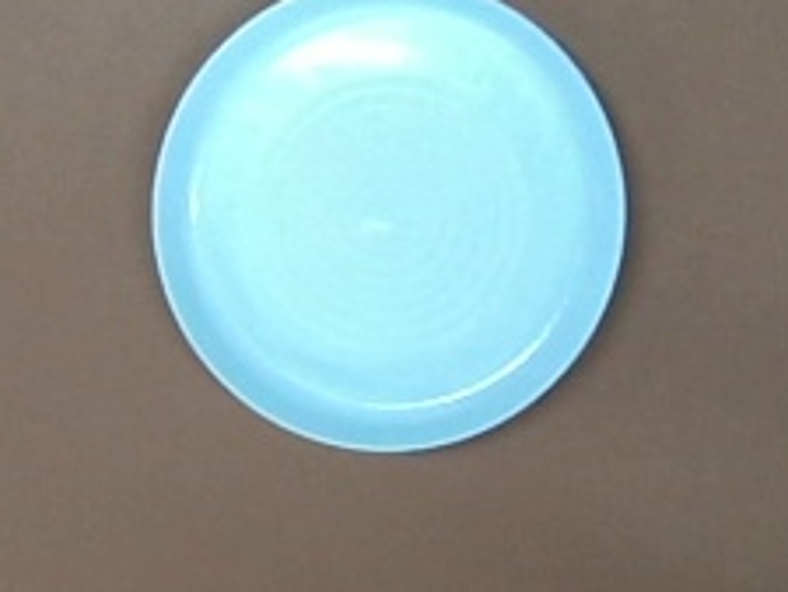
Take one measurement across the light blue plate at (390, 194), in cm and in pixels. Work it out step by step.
Actual span ≈ 18.5 cm
Edges: (155, 213), (625, 213)
Span in the image = 625 - 155 = 470 px
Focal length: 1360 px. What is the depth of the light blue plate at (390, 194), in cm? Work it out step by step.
Distance from the camera = focal length · actual span / span in the image = 1360 · 18.5 / 470 = 53.5 cm
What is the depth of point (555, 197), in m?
0.526
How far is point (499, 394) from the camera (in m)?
0.543
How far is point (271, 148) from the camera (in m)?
0.544
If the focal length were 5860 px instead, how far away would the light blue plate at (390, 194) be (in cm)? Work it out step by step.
Distance from the camera = focal length · actual span / span in the image = 5860 · 18.5 / 470 = 230.7 cm
